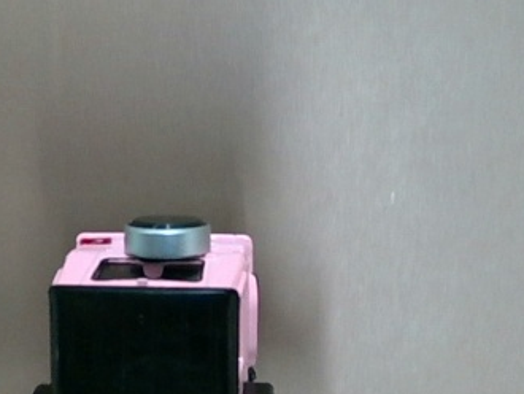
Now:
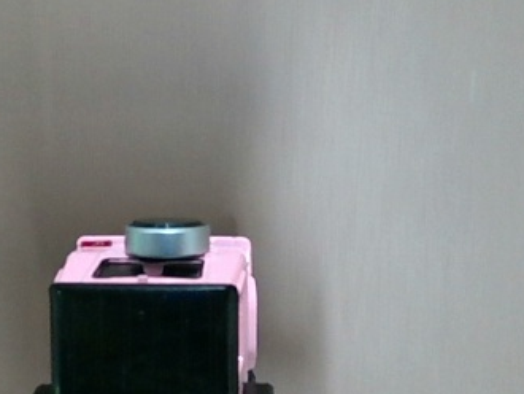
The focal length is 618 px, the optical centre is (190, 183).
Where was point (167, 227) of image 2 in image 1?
moved
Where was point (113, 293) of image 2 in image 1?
moved
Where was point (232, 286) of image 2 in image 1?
moved
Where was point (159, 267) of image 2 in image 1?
moved
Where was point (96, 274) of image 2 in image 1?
moved
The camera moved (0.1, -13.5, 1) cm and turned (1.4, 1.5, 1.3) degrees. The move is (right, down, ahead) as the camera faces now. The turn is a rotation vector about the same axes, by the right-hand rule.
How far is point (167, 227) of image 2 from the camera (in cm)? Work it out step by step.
In image 1: it moved, so can't triangulate
Depth: about 15.2 cm
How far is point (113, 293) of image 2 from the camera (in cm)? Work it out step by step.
In image 1: it moved, so can't triangulate
Depth: about 13.7 cm
